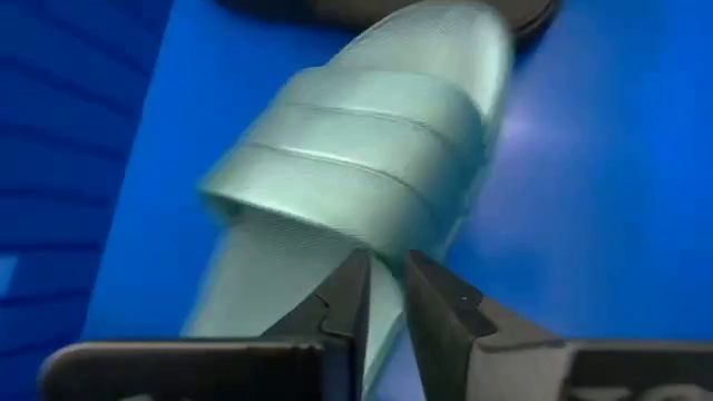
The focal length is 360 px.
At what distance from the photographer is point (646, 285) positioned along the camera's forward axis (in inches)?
6.97

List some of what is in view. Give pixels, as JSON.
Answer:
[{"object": "sage green slide", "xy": [357, 167]}]

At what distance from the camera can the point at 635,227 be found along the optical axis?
0.18 metres

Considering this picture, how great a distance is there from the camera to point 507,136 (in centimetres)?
20.6

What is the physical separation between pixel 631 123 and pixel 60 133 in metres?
0.30

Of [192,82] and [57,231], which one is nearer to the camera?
[57,231]

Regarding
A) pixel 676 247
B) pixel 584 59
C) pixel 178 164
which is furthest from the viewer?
pixel 178 164

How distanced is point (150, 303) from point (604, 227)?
10.36 inches

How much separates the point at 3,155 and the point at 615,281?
0.30m

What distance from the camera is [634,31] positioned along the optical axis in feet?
0.64

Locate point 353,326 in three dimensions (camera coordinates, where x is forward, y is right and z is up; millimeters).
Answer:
(62, -1, -21)

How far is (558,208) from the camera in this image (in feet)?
0.63

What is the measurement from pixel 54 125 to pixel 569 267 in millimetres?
276

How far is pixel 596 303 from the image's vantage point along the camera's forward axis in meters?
0.18

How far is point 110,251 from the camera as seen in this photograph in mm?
229

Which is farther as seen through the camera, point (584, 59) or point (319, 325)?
point (584, 59)

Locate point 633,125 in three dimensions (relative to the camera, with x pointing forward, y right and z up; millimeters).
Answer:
(188, 144, 41)

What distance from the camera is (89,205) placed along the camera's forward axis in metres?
0.21
